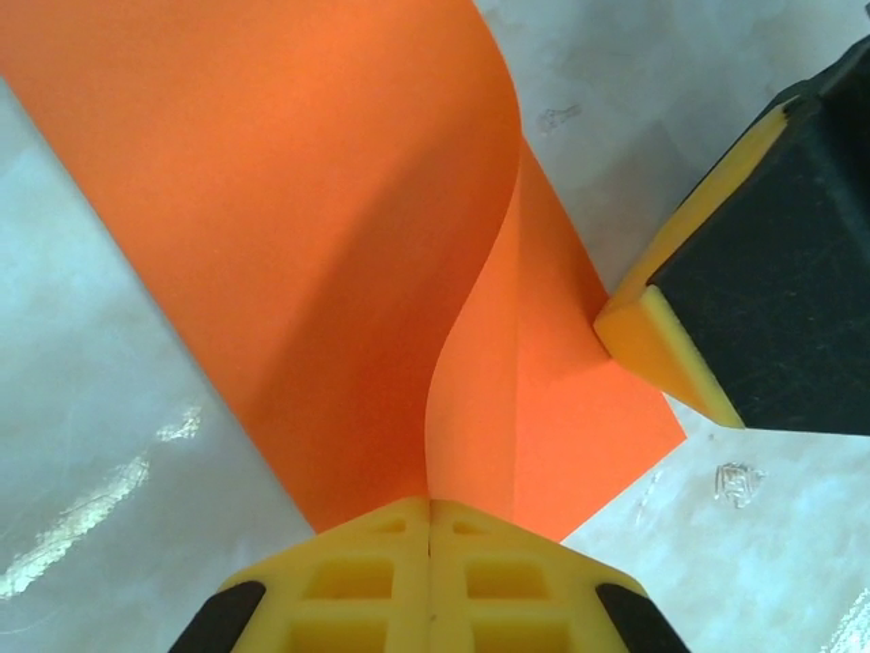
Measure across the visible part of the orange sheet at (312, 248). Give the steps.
Real size ≈ 9.8 cm
Edge pixels: (182, 337), (516, 111)
Size in the image = √((516 - 182)² + (337 - 111)²) = 403 px
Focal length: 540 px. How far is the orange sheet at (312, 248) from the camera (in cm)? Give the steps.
Depth = focal length × real size / size in the image = 540 × 9.8 / 403 = 13.1 cm
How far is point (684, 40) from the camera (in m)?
0.150
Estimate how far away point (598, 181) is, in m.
0.143
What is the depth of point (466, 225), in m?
0.133
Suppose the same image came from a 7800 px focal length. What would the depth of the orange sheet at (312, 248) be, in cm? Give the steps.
Depth = focal length × real size / size in the image = 7800 × 9.8 / 403 = 189.7 cm
